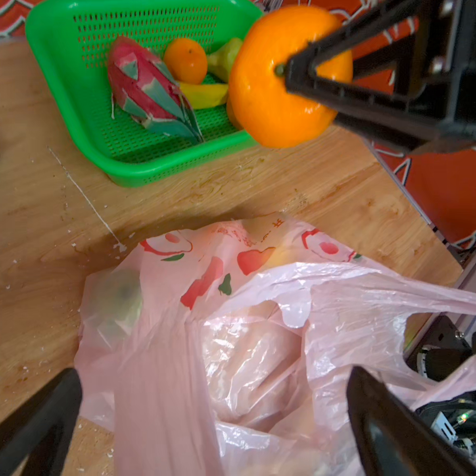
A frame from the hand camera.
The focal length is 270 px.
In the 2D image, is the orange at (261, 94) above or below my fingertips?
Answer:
above
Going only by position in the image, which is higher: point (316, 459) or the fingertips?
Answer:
the fingertips
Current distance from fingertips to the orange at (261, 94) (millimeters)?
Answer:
150 mm
